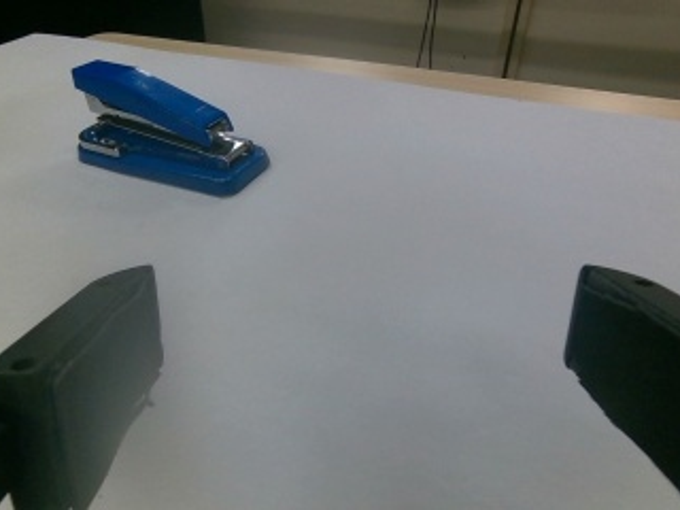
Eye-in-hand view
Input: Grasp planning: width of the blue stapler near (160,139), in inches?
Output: 2.3
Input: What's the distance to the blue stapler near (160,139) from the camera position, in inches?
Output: 11.3
